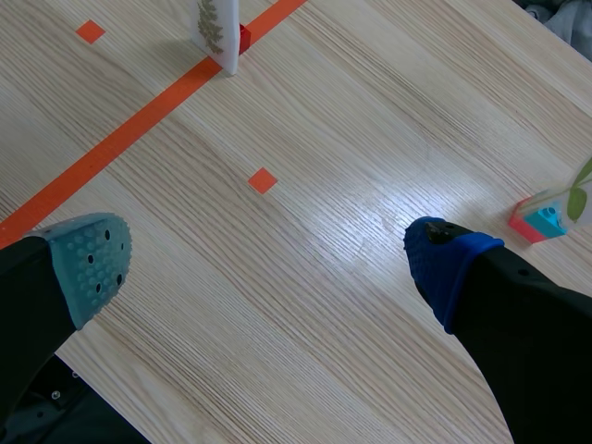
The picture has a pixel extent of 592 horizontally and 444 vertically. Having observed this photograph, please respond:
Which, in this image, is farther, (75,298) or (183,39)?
(183,39)

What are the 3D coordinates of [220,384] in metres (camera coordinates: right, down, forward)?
(-0.064, 0.129, 0.283)

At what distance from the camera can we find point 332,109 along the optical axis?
36.5cm

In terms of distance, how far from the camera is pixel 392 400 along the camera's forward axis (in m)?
0.302

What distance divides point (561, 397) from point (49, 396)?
1.781 feet

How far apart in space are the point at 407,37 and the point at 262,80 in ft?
0.584

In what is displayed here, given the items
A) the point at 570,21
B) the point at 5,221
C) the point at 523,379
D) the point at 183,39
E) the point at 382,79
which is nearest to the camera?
the point at 523,379

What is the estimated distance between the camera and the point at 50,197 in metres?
0.296

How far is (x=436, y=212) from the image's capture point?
14.00 inches

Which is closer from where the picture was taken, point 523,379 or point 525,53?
point 523,379

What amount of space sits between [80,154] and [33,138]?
0.134 ft

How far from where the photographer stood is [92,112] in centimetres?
32.0

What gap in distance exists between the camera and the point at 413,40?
0.405 metres

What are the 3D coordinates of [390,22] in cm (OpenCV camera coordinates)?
(10.1, -22.4, 40.6)

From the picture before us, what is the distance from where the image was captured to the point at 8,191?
0.292 meters

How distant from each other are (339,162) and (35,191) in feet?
0.869

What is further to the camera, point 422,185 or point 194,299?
point 422,185

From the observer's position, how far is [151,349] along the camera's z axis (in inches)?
11.05

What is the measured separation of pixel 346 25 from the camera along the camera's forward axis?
0.394 m

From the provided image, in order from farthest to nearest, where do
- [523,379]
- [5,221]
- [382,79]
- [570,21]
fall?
1. [570,21]
2. [382,79]
3. [5,221]
4. [523,379]

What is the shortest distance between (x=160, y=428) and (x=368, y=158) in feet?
0.955

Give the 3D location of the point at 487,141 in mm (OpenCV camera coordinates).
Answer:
(200, -84, 387)

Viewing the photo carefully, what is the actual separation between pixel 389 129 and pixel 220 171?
6.92 inches
